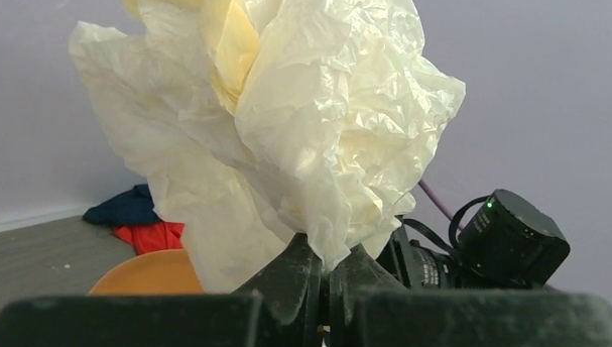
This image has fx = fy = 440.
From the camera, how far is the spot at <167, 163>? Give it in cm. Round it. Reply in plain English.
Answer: The camera is separated from the spot at <167, 163> by 15 centimetres.
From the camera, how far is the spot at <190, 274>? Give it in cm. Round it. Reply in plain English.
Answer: The camera is separated from the spot at <190, 274> by 54 centimetres.
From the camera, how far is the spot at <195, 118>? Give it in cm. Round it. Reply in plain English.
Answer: The camera is separated from the spot at <195, 118> by 13 centimetres.
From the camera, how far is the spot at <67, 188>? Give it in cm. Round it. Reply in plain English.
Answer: The camera is separated from the spot at <67, 188> by 80 centimetres.
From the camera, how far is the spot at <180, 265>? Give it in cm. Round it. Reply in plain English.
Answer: The camera is separated from the spot at <180, 265> by 53 centimetres.
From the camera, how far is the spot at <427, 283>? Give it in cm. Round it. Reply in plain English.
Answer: The camera is separated from the spot at <427, 283> by 31 centimetres.
